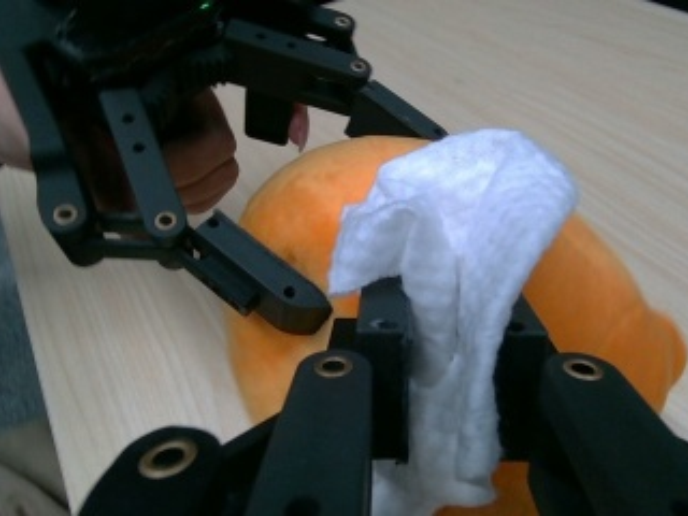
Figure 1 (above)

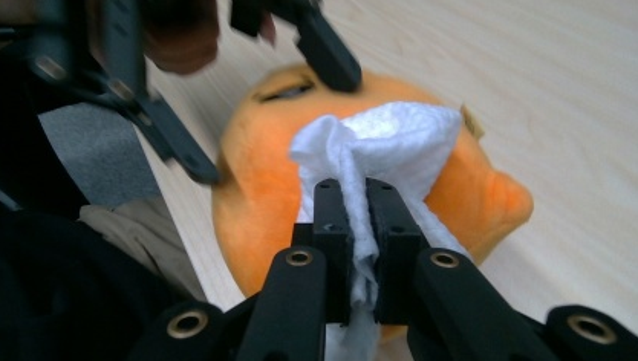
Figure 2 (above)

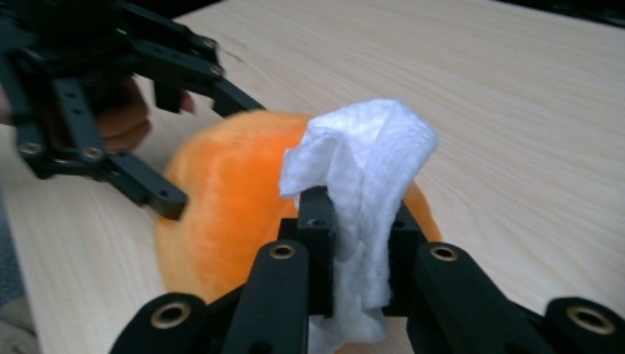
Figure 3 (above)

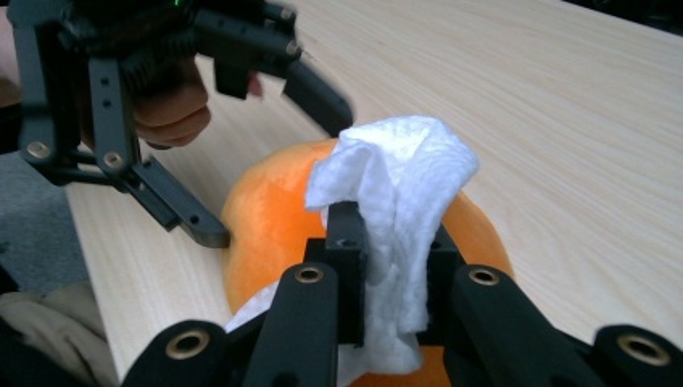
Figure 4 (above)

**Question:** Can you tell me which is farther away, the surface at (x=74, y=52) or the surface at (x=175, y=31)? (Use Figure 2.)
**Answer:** the surface at (x=175, y=31)

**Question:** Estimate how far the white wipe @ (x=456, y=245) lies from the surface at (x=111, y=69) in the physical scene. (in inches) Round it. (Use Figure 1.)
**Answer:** 5 in

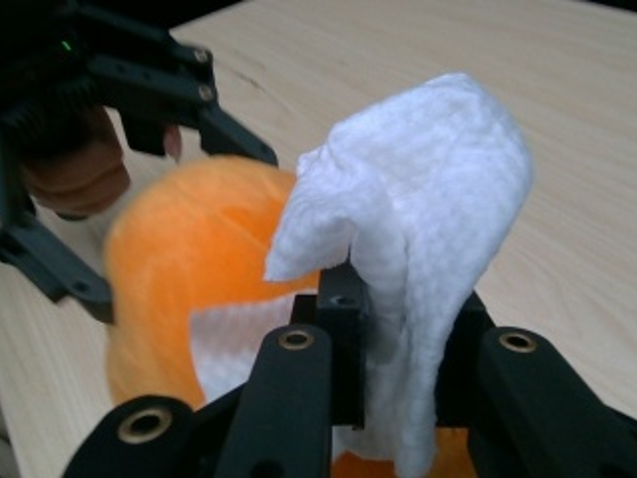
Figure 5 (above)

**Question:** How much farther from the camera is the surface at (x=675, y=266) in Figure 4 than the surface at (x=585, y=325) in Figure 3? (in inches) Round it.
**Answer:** 6 in

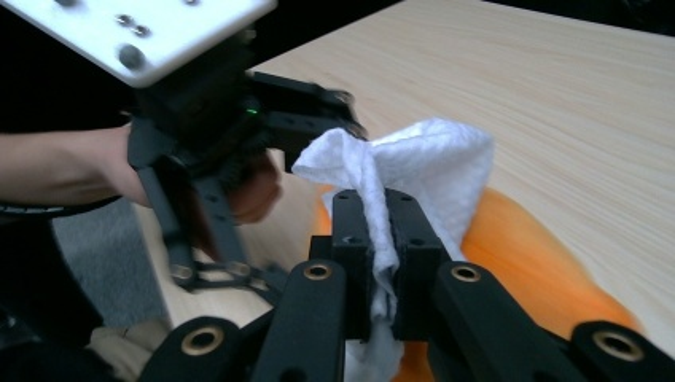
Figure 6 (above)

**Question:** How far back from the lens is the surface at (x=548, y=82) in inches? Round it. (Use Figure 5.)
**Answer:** 14 in

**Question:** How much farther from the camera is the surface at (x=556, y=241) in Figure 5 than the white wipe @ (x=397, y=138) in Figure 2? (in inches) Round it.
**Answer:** 5 in

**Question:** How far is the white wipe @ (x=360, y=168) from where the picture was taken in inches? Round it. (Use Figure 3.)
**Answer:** 3 in

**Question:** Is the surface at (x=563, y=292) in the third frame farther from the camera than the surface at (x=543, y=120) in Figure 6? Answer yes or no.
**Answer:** no

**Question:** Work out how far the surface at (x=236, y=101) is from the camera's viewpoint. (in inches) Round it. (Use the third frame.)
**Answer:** 8 in

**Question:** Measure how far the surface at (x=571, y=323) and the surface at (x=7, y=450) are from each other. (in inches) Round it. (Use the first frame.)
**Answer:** 15 in

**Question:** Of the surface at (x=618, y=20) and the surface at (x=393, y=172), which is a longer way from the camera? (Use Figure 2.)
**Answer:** the surface at (x=618, y=20)

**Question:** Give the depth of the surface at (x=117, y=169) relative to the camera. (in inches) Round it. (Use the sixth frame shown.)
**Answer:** 8 in

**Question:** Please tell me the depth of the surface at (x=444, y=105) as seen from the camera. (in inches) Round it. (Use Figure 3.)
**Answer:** 12 in

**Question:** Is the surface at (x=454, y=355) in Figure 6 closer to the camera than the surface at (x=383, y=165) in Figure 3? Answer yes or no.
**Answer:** yes

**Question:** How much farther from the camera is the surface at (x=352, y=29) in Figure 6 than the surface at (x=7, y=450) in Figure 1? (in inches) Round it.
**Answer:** 10 in

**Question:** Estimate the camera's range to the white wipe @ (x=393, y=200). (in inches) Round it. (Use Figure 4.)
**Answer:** 3 in

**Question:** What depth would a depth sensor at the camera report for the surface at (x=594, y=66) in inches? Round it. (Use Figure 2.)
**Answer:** 10 in

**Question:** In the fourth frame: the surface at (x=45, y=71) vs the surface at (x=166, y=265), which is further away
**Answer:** the surface at (x=166, y=265)

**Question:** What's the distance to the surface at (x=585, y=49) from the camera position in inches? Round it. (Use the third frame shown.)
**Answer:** 14 in

